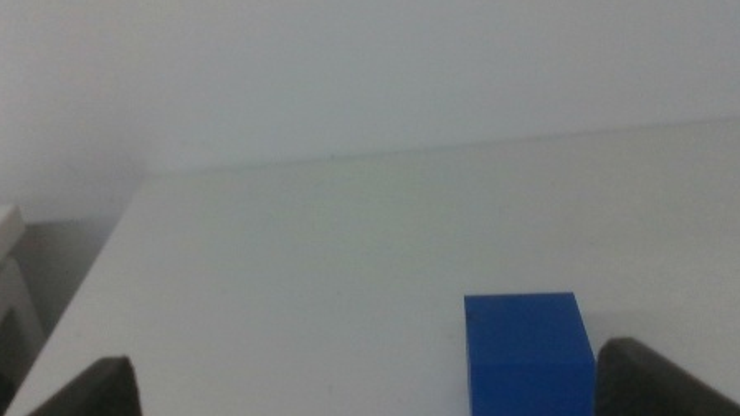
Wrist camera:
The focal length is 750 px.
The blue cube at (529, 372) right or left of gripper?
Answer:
Right.
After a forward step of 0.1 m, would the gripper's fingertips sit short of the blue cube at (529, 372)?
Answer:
Yes.
